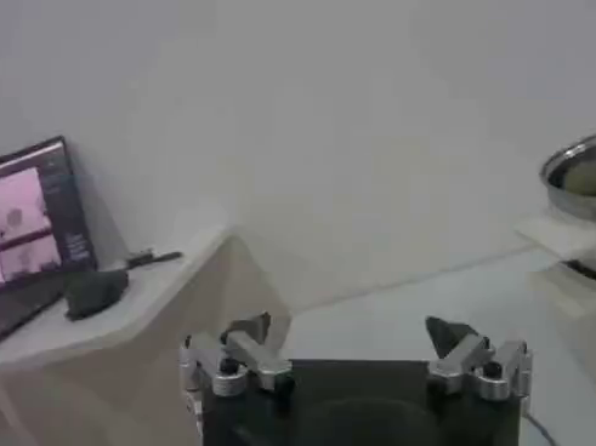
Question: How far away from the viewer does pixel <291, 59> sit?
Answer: About 66.9 centimeters.

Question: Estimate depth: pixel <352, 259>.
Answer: About 74.2 centimeters.

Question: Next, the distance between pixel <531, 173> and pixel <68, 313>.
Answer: About 71.9 centimeters.

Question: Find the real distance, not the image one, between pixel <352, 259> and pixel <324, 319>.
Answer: About 12.0 centimeters.

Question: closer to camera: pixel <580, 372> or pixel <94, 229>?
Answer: Pixel <580, 372>.

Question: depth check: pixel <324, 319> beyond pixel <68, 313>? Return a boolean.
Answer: True

